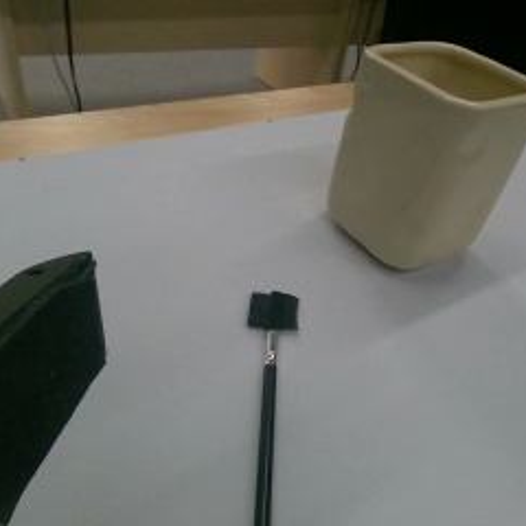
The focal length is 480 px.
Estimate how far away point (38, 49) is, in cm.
135.8
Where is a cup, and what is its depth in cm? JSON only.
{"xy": [430, 154], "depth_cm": 23.2}
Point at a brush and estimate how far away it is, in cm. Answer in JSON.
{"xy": [266, 417], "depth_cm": 19.7}
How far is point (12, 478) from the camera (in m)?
0.065
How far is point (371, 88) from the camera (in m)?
0.249
